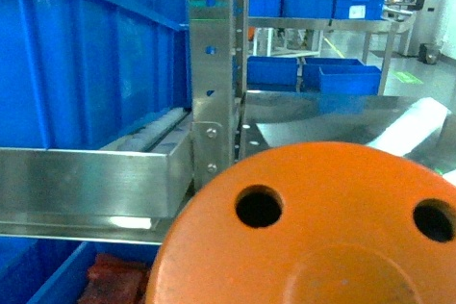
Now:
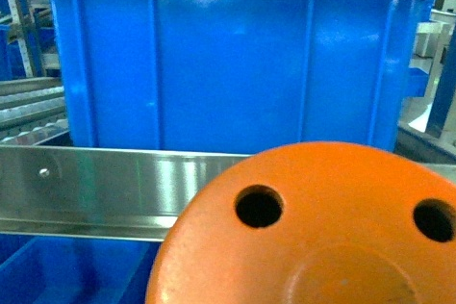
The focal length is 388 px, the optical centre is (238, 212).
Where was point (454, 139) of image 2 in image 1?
[203, 129]
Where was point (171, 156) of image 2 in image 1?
out of view
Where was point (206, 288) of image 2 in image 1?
moved
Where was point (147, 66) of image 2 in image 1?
out of view
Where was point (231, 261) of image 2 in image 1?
moved
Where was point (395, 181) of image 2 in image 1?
on the gripper
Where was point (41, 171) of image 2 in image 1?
out of view
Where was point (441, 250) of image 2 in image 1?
on the gripper
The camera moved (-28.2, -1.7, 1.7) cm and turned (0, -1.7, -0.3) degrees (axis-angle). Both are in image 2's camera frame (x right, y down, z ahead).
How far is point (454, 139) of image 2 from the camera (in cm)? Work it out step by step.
Same point in image 1: (203, 129)
Lens distortion: small
With the camera's turn undone = (203, 129) rotated by (0, 1.7, 0.3) degrees = (215, 129)
Shift in x = 215 - 454 = -239 px
Pixels from centre = 215 - 238 = -23 px
Depth = (focal length * move right - pixels from centre * move ahead) / shift = (388 * (-28.2) - (-23) * 1.7) / (-239) = (-10941.6 - (-39.1)) / (-239) = -10902.5 / (-239) = 45.6 cm
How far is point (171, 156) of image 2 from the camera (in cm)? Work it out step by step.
Same point in image 1: out of view, so can't triangulate
Estimated depth: about 37.7 cm
